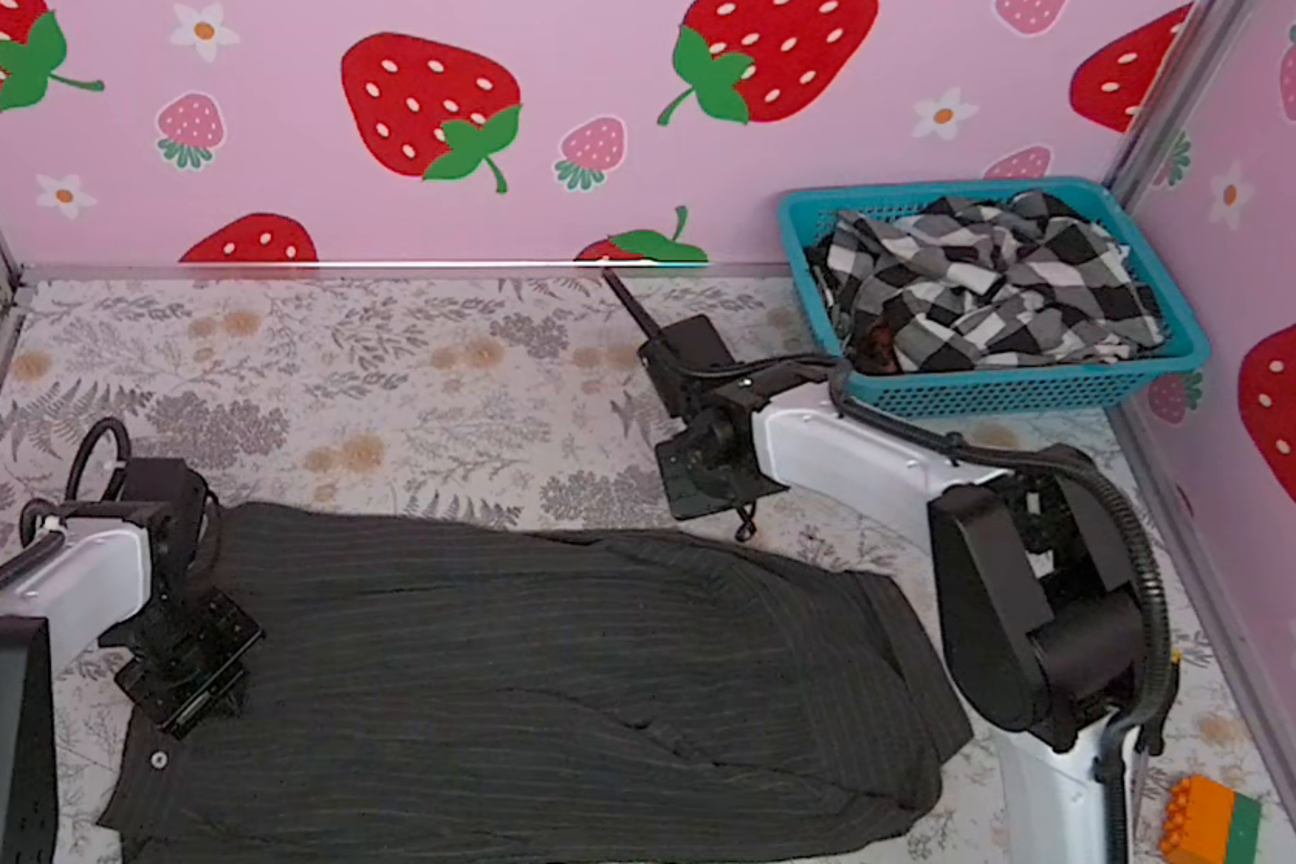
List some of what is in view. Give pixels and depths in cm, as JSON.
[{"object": "black white checkered shirt", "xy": [917, 288], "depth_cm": 107.7}, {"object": "teal plastic basket", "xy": [917, 290], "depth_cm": 107.7}]
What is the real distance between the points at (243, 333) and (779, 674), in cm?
63.0
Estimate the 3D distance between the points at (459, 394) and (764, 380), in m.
0.408
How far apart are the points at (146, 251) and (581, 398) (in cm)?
51.5
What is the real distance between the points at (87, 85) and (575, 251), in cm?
53.3
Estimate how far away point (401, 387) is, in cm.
113.6
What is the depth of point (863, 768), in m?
0.882
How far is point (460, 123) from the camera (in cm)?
113.1
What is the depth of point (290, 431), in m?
1.099
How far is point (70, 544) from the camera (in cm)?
65.0
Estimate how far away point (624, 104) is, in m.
1.117
